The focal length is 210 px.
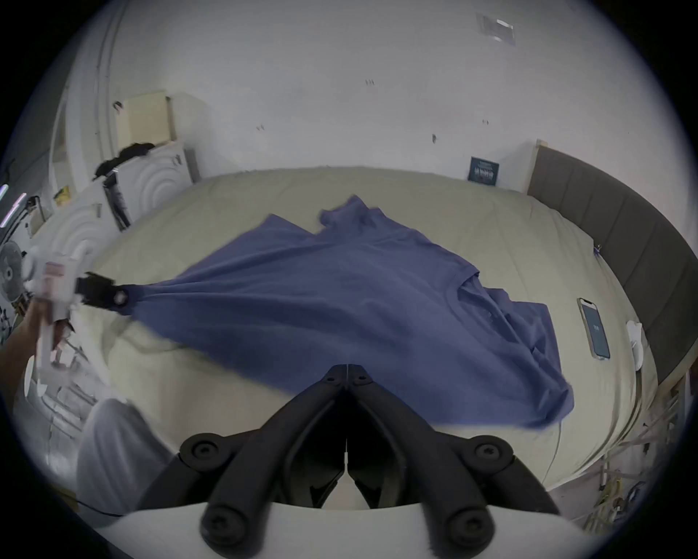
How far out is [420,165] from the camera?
970 mm

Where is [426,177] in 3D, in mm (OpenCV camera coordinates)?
(345, -456, 808)

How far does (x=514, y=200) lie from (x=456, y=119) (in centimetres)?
52.3

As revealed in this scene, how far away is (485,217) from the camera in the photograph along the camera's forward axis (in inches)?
19.11

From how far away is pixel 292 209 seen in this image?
0.514 metres

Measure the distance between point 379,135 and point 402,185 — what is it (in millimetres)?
476

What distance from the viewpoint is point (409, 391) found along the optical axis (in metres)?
0.182

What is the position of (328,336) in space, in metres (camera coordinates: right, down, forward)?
(-0.024, 0.065, 0.229)

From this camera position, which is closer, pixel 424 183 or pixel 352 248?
pixel 352 248

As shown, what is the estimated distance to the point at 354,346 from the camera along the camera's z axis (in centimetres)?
22.2

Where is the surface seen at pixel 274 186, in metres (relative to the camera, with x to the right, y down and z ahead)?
(-0.282, -0.352, 0.698)

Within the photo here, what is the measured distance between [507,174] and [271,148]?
1.398 meters

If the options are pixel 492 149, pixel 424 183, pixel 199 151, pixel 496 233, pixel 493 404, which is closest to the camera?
pixel 493 404

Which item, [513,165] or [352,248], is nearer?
[352,248]

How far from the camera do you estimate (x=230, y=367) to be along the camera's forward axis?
7.90 inches

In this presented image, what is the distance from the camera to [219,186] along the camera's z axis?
81.0cm

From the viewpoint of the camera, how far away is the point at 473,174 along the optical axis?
91.7 centimetres

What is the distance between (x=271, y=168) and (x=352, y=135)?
0.539 meters

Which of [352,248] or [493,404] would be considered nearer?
[493,404]

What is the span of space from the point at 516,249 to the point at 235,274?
1.908ft

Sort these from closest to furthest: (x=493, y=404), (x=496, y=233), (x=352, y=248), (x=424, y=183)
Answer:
1. (x=493, y=404)
2. (x=352, y=248)
3. (x=496, y=233)
4. (x=424, y=183)

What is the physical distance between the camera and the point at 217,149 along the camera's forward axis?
1.056 metres

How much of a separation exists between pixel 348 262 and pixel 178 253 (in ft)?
1.386
